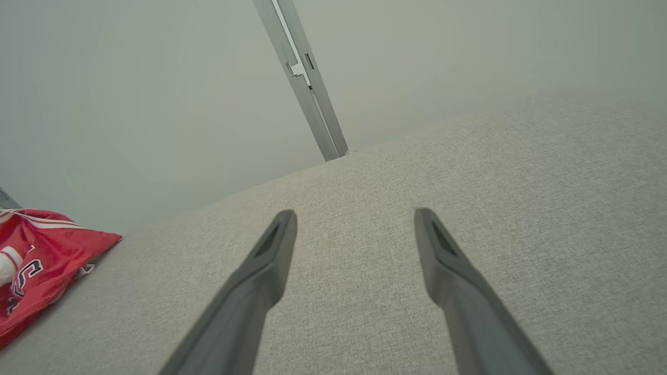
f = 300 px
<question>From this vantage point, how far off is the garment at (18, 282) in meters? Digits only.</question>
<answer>0.417</answer>
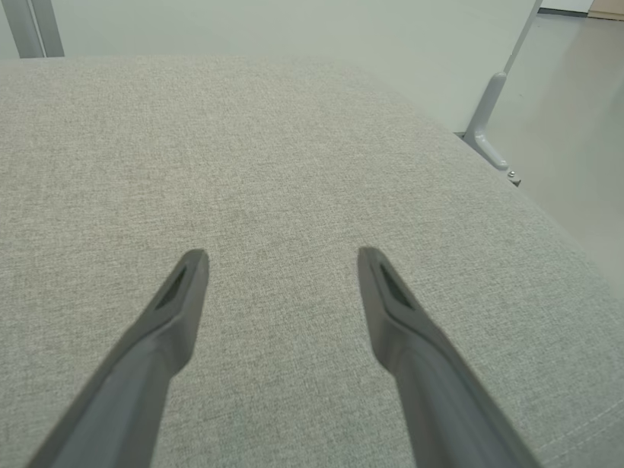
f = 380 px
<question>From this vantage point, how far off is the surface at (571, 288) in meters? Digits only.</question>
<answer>0.253</answer>
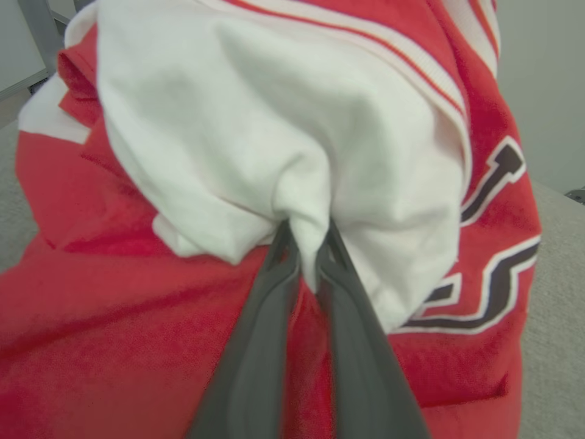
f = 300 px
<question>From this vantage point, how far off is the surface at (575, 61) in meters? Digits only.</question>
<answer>0.364</answer>
